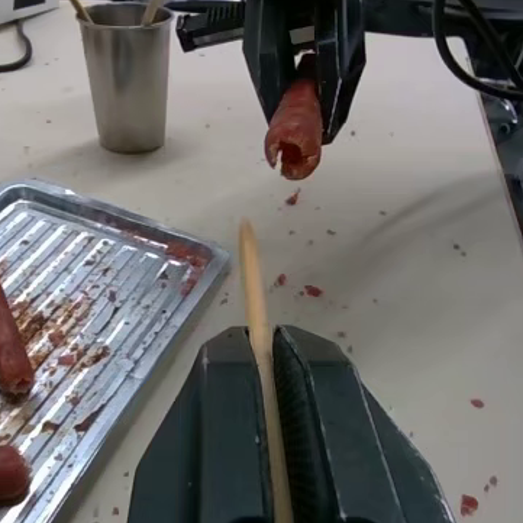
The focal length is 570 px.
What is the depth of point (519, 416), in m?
0.24
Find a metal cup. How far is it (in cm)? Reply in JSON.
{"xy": [126, 77], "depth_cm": 37.3}
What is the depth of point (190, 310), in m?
0.26
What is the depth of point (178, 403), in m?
0.08
